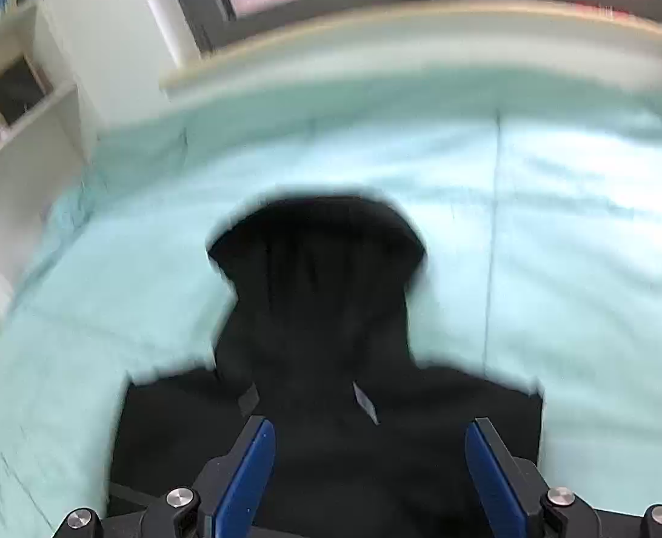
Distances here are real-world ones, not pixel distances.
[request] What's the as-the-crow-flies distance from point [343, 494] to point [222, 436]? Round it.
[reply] around 6 in
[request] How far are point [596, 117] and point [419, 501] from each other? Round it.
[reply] around 26 in
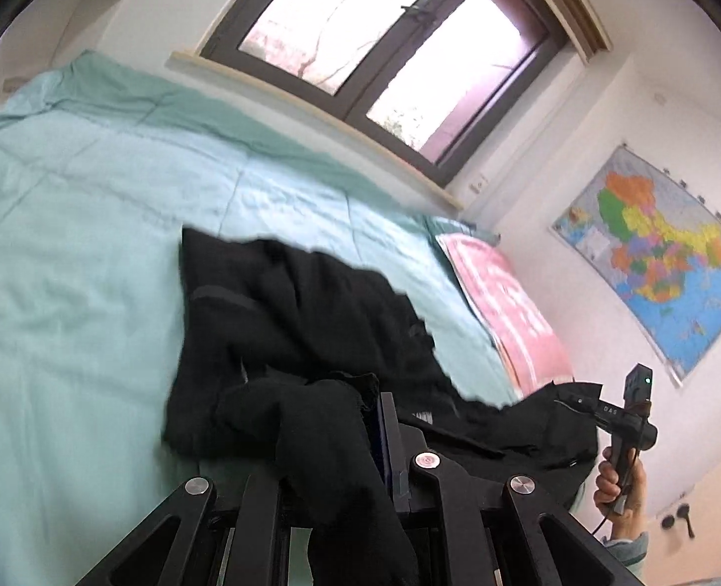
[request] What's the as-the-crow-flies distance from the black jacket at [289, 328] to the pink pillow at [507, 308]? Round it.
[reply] around 33 in
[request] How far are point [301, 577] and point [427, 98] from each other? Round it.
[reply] around 56 in
